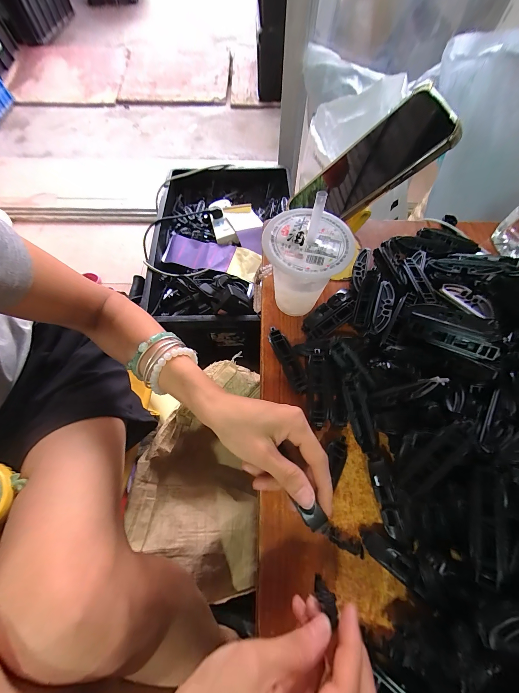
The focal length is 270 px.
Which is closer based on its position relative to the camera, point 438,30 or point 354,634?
point 354,634

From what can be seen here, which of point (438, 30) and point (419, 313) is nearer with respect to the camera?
point (419, 313)

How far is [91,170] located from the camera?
61.41 inches

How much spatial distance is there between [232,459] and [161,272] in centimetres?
52.1

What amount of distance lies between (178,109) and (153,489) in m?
2.10

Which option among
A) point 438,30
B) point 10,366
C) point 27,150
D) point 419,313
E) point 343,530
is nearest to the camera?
point 343,530

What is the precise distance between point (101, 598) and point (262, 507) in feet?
0.46

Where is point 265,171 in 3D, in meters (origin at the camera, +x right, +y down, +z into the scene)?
(0.020, -0.578, 0.898)

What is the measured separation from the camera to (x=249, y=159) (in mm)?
1484

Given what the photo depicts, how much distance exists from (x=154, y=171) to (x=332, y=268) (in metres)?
1.69

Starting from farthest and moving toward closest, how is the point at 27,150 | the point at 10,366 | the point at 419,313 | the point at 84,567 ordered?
the point at 27,150 > the point at 10,366 > the point at 419,313 > the point at 84,567

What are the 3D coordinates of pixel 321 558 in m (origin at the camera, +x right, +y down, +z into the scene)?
(0.055, 0.187, 0.240)

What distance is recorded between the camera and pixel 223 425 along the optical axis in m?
0.23

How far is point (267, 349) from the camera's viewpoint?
1.054 feet

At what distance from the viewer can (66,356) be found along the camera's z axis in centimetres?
36.6

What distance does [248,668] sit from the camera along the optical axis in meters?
0.16

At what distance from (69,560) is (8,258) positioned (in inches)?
9.39

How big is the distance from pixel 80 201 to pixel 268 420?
1.64 m

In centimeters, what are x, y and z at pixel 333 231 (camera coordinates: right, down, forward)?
(7.2, -11.2, 26.4)

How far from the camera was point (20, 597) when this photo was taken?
0.19 meters

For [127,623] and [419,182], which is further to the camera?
[419,182]

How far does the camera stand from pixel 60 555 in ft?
0.69

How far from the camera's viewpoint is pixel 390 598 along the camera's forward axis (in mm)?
229
